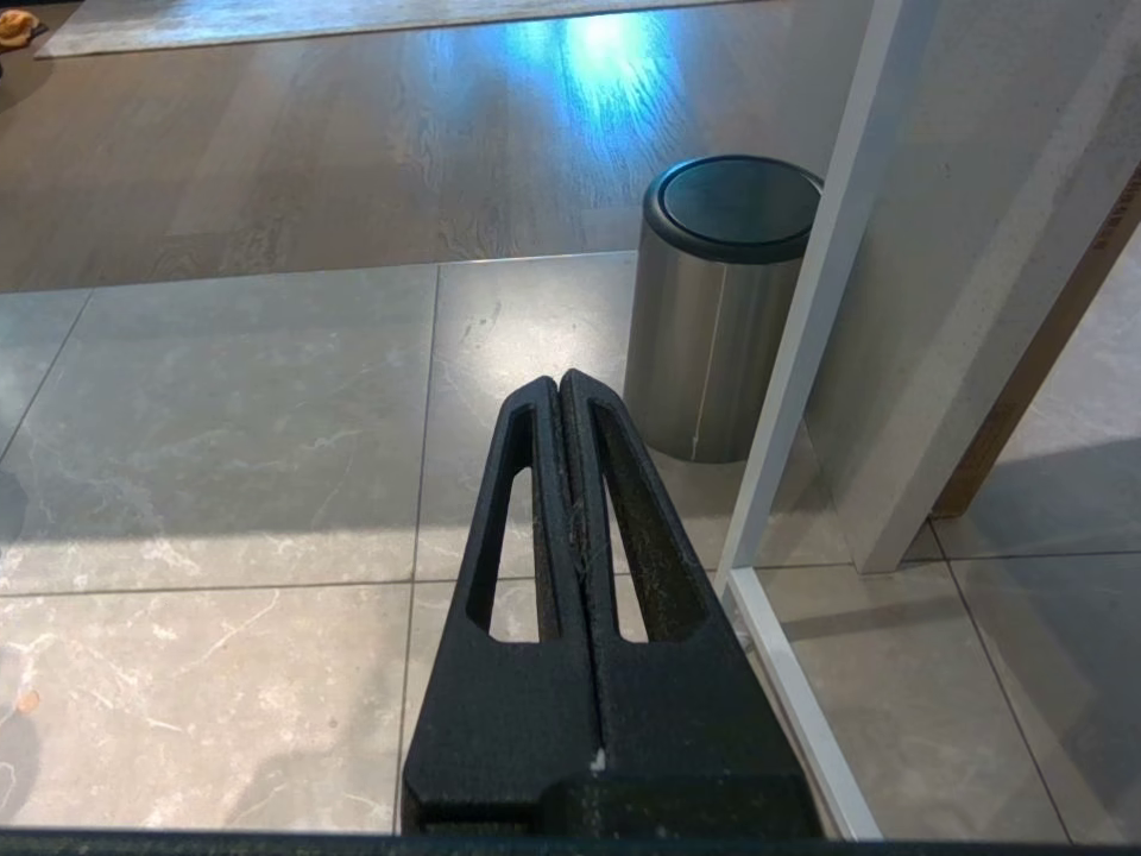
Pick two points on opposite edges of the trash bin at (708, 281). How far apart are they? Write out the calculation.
True size ~ 35.5 cm
Opposite edges: (661, 451), (744, 155)
Apparent size = sqrt((744 - 661)**2 + (451 - 155)**2) = 307 px
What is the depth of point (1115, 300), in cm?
107.6
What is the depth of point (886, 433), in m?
0.74
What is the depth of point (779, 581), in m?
0.83
